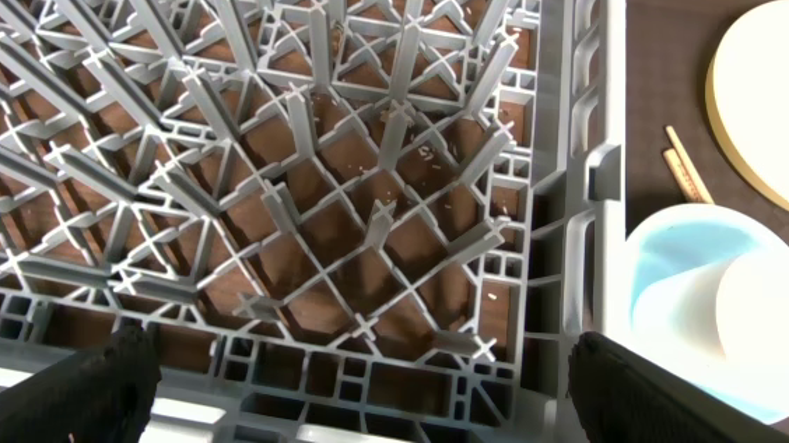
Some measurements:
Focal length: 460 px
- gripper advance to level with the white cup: 9 cm
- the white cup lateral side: right
